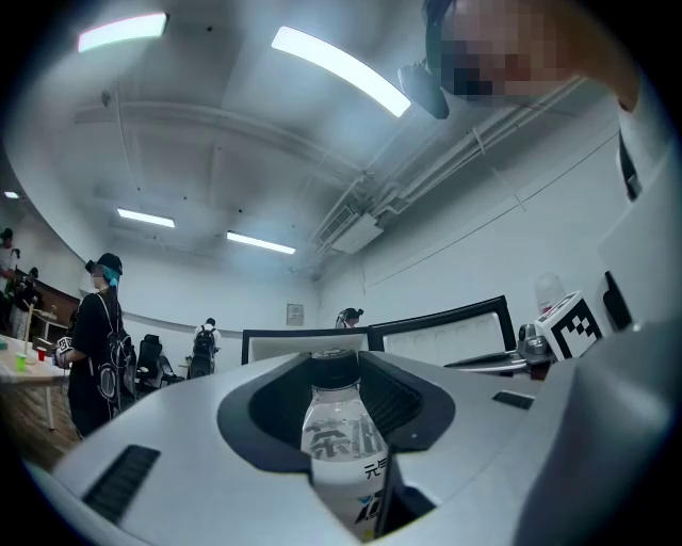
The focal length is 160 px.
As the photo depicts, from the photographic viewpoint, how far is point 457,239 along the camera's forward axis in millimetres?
1726

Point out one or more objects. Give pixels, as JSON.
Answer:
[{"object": "bottle", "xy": [343, 436]}]

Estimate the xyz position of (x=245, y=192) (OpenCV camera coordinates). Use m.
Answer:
(-1.561, -1.332, 2.265)

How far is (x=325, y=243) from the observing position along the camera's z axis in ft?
9.65

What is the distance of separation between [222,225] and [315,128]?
2.46 meters

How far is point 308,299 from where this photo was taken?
14.512 feet

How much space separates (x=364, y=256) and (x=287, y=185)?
1940mm

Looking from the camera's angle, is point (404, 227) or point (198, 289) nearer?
point (404, 227)

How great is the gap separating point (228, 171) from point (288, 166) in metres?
0.92

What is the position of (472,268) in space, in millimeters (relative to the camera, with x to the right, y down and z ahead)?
(1519, -56, 1540)

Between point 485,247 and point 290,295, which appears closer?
point 485,247

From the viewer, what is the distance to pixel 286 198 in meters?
2.53

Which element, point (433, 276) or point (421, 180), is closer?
point (421, 180)

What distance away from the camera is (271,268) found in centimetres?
402.3

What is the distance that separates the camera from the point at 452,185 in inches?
72.01

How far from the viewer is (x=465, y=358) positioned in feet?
1.09

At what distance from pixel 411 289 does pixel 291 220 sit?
248.4 cm

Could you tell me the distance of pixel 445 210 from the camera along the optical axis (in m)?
1.90
